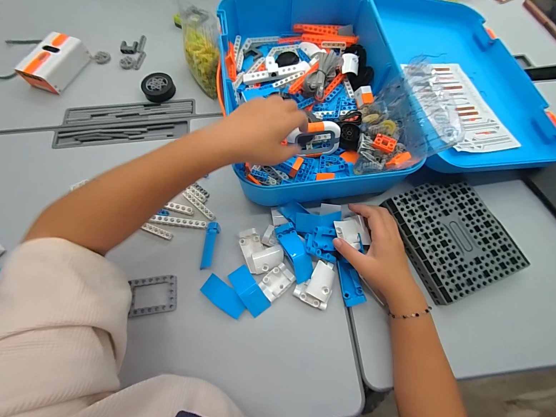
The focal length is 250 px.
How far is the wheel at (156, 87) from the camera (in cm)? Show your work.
Opposite edges: (140, 87), (175, 87)
True span ≈ 6.9 cm
Apparent span = 175 − 140 = 35 px
Depth = focal length × true span / apparent span = 250 × 6.9 / 35 = 49.3 cm
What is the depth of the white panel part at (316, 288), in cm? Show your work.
Opposite edges: (325, 261), (309, 305)
True span ≈ 6.9 cm
Apparent span = √((325 − 309)² + (305 − 261)²) = 47 px
Depth = focal length × true span / apparent span = 250 × 6.9 / 47 = 36.7 cm
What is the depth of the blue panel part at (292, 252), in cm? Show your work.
Opposite edges: (282, 224), (307, 280)
True span ≈ 9.0 cm
Apparent span = √((307 − 282)² + (280 − 224)²) = 61 px
Depth = focal length × true span / apparent span = 250 × 9.0 / 61 = 36.9 cm
